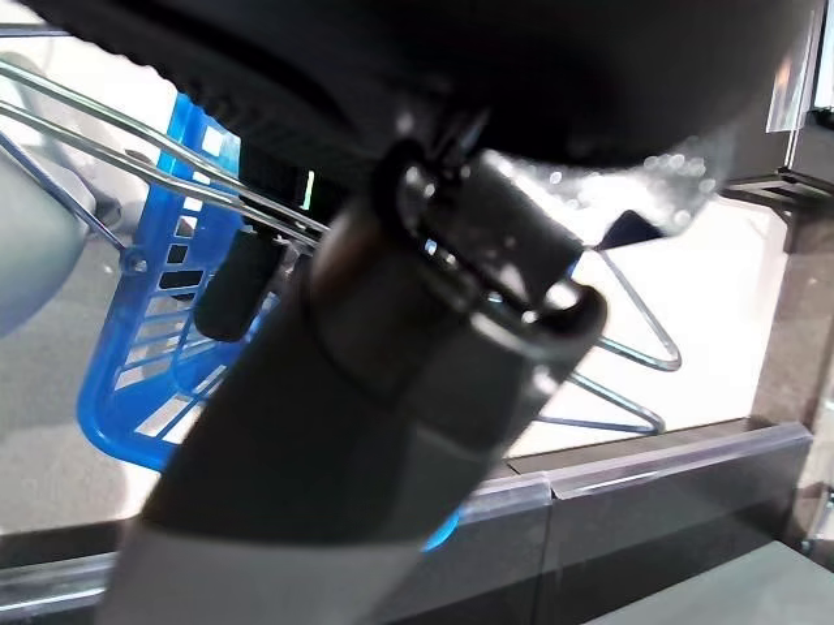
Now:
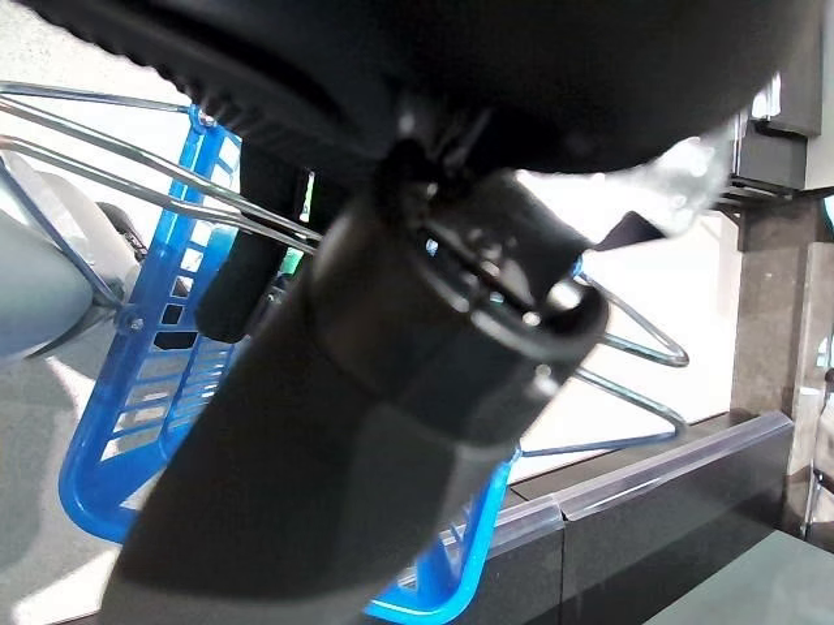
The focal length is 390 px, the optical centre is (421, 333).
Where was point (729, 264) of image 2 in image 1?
[771, 265]
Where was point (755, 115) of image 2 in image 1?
[817, 105]
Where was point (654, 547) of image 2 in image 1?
[643, 537]
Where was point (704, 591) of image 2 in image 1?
[689, 587]
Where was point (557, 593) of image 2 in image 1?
[537, 564]
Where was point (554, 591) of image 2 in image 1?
[534, 562]
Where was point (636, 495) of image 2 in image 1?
[630, 484]
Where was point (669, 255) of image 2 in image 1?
[708, 250]
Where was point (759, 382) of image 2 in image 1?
[784, 391]
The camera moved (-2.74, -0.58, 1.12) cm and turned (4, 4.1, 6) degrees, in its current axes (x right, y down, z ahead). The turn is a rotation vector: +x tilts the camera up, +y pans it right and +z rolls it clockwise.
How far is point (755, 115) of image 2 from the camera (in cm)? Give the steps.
Match in image 1: (817, 105)
Lens distortion: too large to triangulate
Depth: about 67.2 cm
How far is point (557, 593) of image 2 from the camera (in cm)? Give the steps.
Match in image 1: (537, 564)
Lens distortion: small
Corrected for the turn = (537, 564) rotated by (-4, -4.1, -6) degrees = (537, 584)
Disparity in x = 537 - 557 = -20 px
Pixels from centre = 537 - 421 = 116 px
Depth = (focal length * move right - pixels from centre * move ahead) / disparity = (390 * (-2.74) - 116 * 1.12) / (-20) = (-1068.6 - 129.92) / (-20) = -1198.52 / (-20) = 59.9 cm
